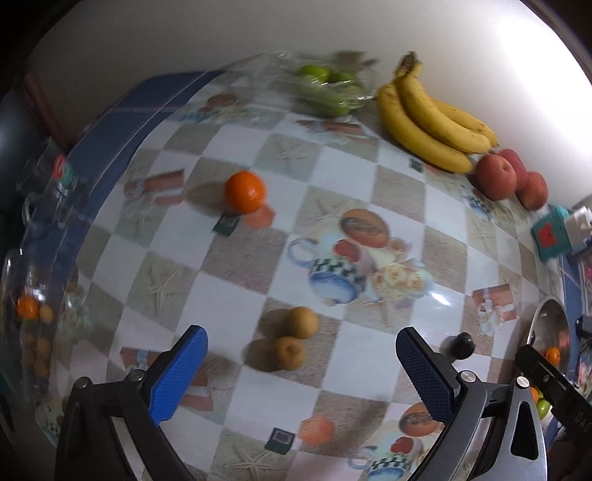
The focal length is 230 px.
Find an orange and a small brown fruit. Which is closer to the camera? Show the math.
Orange: at (245, 191), depth ~ 18.4 cm
Small brown fruit: at (291, 353), depth ~ 15.3 cm
Comparison: 15.3 < 18.4
Closer: small brown fruit
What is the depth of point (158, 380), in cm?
6.3
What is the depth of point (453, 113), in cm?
22.2
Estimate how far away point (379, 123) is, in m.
0.281
